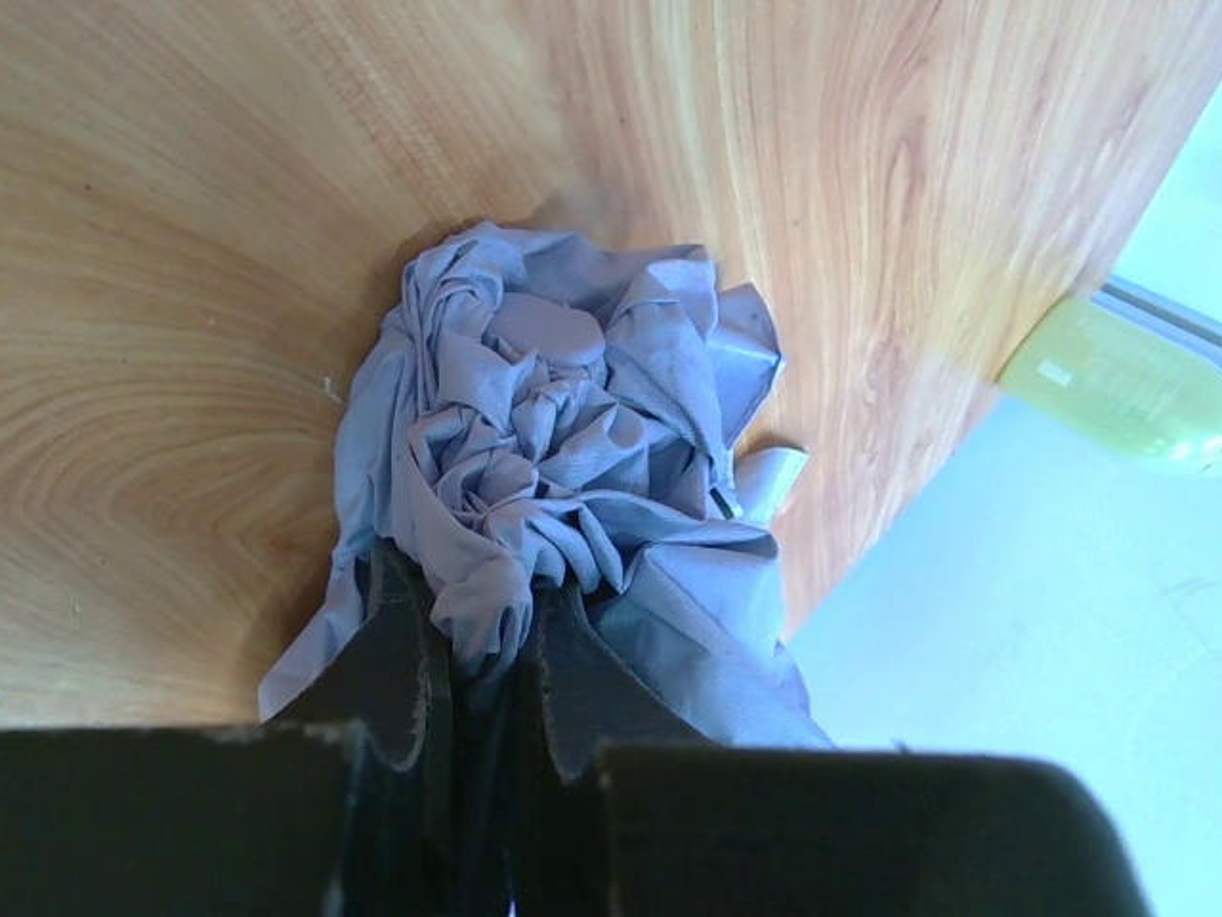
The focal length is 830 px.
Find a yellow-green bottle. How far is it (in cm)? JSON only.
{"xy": [1096, 371], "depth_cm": 58.3}
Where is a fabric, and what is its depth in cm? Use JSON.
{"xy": [562, 383], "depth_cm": 12.2}
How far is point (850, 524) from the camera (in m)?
0.571
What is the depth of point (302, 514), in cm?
15.0
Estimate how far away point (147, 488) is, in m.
0.122
